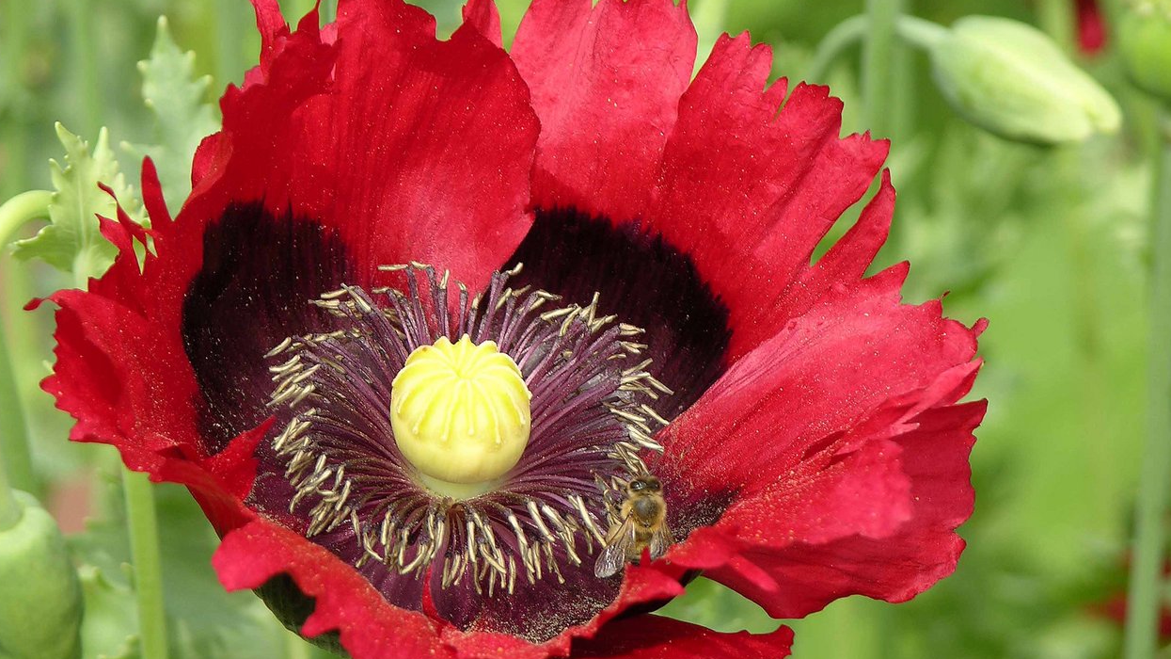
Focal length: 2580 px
How broad is the dark purple flower center? about 5 centimetres
The red petal @ [377, 628] and the dark purple flower center: which of them is farther from the lens? the dark purple flower center
